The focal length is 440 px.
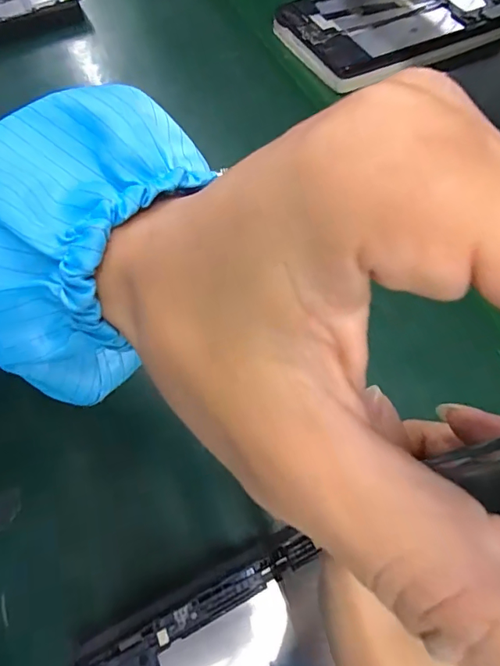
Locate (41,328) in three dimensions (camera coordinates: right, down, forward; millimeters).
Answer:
(-58, -2, 118)

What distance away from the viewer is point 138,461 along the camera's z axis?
0.313 m

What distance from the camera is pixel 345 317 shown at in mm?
72

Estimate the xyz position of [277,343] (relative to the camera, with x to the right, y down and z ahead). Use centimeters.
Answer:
(0.4, 0.1, 7.4)

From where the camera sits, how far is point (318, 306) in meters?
0.071

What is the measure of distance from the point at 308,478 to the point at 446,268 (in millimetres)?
37

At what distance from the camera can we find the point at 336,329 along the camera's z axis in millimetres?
74

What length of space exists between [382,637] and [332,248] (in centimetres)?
13.4

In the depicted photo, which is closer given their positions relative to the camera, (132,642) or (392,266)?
(392,266)

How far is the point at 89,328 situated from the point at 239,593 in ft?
0.672

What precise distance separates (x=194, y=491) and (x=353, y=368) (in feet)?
0.808

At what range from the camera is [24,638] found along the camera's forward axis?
28.2 centimetres

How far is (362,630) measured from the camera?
0.150 metres

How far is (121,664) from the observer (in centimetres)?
24.9

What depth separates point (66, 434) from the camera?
31.8 cm

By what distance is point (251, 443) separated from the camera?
0.076 m

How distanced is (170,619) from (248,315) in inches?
9.59

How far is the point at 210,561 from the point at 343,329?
246 mm

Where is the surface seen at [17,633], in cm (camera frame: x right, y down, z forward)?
(-13.9, 17.3, 28.1)
